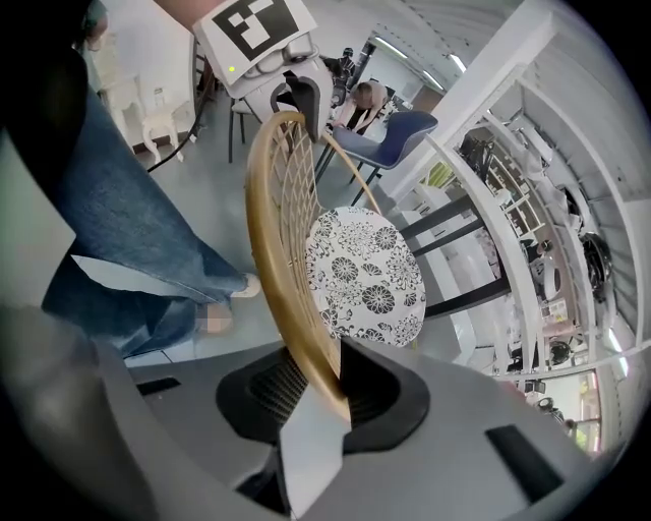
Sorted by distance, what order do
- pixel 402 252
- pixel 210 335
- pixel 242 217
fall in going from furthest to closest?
1. pixel 242 217
2. pixel 210 335
3. pixel 402 252

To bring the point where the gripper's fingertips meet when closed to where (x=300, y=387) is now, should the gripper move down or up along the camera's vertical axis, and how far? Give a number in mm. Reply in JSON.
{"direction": "down", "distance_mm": 35}

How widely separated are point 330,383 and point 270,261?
0.08 metres

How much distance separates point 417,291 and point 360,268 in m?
0.18

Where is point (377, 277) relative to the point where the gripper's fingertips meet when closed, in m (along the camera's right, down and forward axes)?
(0.147, -0.005, 0.300)

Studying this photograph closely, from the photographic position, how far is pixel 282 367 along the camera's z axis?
7.0cm

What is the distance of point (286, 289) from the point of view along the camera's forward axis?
0.251 ft

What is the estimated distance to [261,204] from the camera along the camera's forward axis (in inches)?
3.15

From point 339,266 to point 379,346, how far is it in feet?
1.01

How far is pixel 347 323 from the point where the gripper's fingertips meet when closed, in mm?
227

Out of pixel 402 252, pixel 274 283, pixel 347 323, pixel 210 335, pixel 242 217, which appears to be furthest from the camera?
pixel 242 217

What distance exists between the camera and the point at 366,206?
140.2cm

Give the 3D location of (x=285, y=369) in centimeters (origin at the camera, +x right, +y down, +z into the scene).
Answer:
(-2.3, 6.1, 7.2)

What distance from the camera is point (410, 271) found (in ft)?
1.37

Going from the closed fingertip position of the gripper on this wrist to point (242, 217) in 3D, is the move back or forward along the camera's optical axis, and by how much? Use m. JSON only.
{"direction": "forward", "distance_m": 0.788}

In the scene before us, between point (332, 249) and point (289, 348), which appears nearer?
point (289, 348)

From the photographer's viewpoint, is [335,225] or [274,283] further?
[335,225]

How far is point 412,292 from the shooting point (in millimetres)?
394

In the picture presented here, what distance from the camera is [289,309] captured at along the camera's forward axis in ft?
0.24

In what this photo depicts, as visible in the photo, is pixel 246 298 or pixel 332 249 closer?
pixel 332 249

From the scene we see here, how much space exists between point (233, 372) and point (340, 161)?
6.224ft

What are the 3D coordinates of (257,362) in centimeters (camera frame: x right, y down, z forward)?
(-3.3, 5.0, 6.3)

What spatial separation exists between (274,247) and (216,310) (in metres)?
0.86

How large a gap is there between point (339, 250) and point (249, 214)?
0.33 meters

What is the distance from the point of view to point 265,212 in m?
0.08

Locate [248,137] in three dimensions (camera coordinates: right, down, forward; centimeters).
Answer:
(-74.3, -116.2, 114.0)

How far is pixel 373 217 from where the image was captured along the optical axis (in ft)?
1.41
